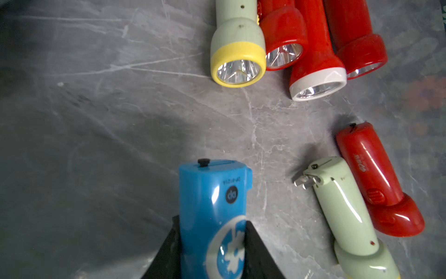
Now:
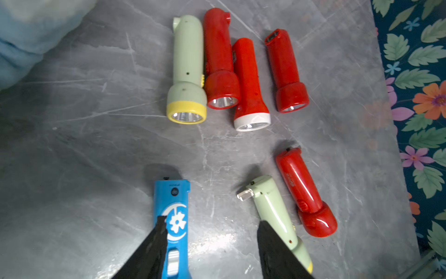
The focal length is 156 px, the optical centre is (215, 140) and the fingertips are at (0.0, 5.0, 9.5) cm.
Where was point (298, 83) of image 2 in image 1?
[372, 35]
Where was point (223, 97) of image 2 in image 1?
[285, 45]
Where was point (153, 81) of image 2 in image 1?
[187, 28]
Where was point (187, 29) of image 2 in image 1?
out of view
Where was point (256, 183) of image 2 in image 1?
[322, 167]
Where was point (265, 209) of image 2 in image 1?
[335, 201]
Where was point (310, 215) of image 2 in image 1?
[385, 209]
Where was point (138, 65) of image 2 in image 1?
[168, 6]
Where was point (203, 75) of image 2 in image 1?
[258, 15]
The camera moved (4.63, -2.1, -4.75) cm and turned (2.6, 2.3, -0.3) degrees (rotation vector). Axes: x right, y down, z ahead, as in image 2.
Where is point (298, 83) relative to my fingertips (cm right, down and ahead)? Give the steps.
In image 1: (372, 35)
Lens distortion: small
Corrected for the turn = (372, 35) rotated by (-2.6, -2.3, 0.3) degrees = (356, 49)
Parallax in x = 356 - 298 = 58 px
Pixels from centre = 356 - 215 = 141 px
Depth = (focal length * move right - pixels from centre * move ahead) / parallax = (156 * 4.63 - 141 * (-4.75)) / 58 = (722.28 - (-669.75)) / 58 = 1392.03 / 58 = 24.0 cm
Right of the camera ≈ 12.8 cm
Down from the camera ≈ -8.2 cm
From the fingertips = (right, down, depth) - fingertips = (12.8, -8.2, 24.0) - (0.0, 5.0, 9.5) = (12.8, -13.2, 14.5) cm
Would closing now pinch that exact spot? no
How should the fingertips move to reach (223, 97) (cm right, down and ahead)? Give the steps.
In image 1: (285, 45)
Lens distortion: small
Corrected for the turn = (285, 45) rotated by (-2.6, -2.3, 0.3) degrees = (276, 56)
Parallax in x = 276 - 223 = 53 px
Pixels from centre = 276 - 215 = 61 px
Depth = (focal length * move right - pixels from centre * move ahead) / parallax = (156 * 4.63 - 61 * (-4.75)) / 53 = (722.28 - (-289.75)) / 53 = 1012.03 / 53 = 19.1 cm
Right of the camera ≈ 0.9 cm
Down from the camera ≈ -5.0 cm
From the fingertips = (right, down, depth) - fingertips = (0.9, -5.0, 19.1) - (0.0, 5.0, 9.5) = (0.9, -10.0, 9.6) cm
Would closing now pinch that exact spot? no
